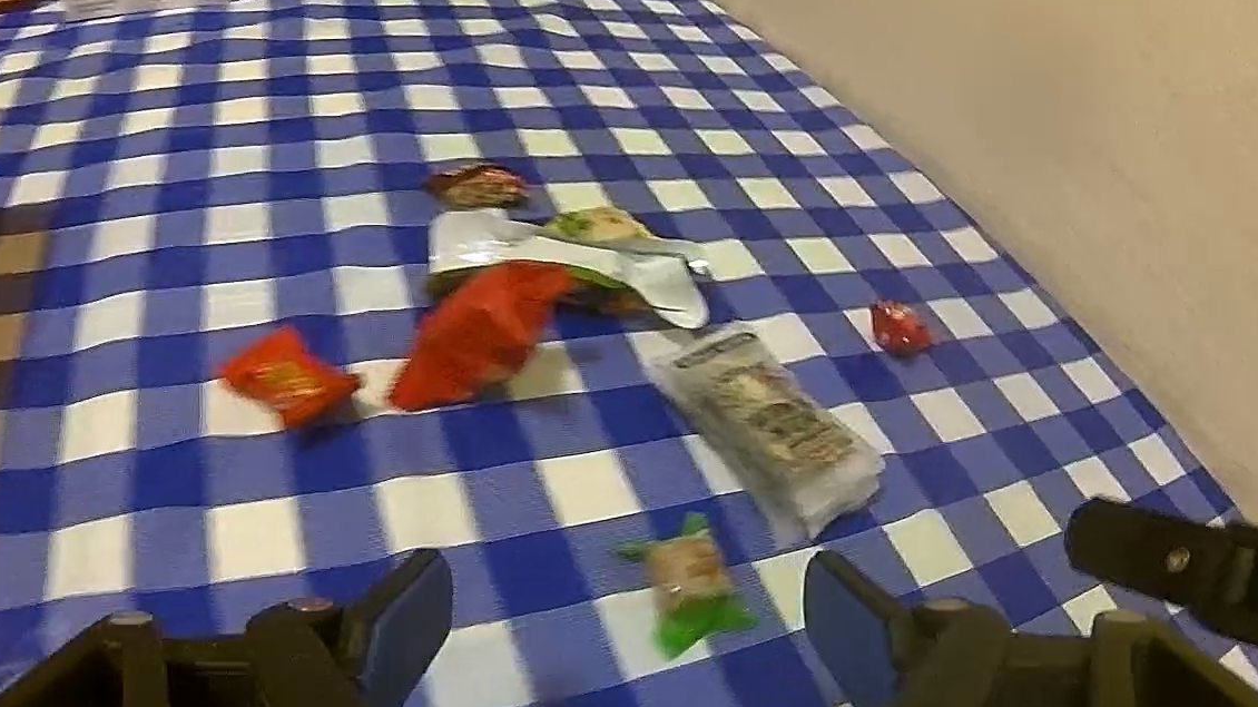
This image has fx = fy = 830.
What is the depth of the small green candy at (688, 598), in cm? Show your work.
Actual span ~ 3.4 cm
Edge pixels: (660, 539), (707, 638)
Span in the image = sqrt((707 - 660)**2 + (638 - 539)**2) = 110 px
Depth = focal length * actual span / span in the image = 830 * 3.4 / 110 = 25.7 cm
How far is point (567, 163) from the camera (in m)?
0.430
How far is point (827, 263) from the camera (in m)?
0.410
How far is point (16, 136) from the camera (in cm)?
35.7
